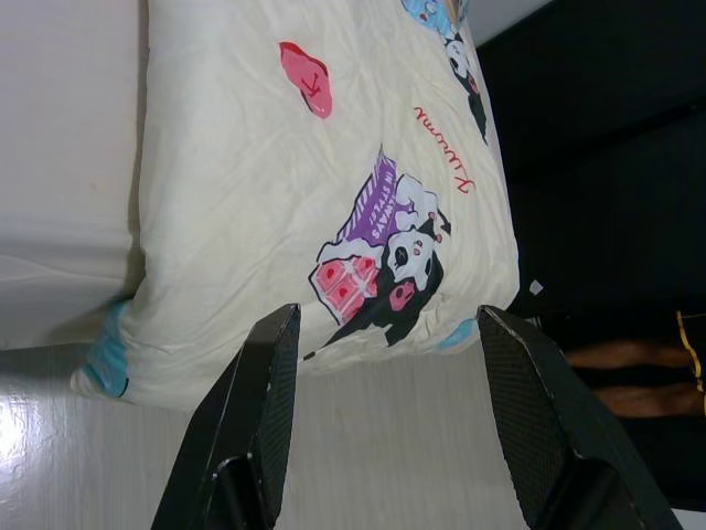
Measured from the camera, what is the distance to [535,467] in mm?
80

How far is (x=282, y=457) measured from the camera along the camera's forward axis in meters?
0.09

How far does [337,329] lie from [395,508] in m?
0.87

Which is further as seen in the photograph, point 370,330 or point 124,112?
point 370,330

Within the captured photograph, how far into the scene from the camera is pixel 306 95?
0.39 metres

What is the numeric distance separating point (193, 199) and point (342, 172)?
16.0 cm

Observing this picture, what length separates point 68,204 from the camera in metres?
0.26

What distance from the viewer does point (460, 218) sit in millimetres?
573

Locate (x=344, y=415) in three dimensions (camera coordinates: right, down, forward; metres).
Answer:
(-0.013, 0.365, 1.019)

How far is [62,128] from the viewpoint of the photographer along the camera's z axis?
0.27 meters

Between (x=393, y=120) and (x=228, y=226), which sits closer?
(x=228, y=226)

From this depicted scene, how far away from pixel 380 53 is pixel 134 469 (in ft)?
2.37

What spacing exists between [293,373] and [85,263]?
8.94 inches

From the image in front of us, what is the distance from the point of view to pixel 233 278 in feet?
1.01

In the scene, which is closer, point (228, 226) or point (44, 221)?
point (44, 221)

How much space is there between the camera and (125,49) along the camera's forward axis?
0.31 meters

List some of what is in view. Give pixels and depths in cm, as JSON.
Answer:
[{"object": "floor", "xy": [331, 443], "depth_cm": 97.1}]

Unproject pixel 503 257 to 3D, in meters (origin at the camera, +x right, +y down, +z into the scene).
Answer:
(0.225, 0.001, 0.650)
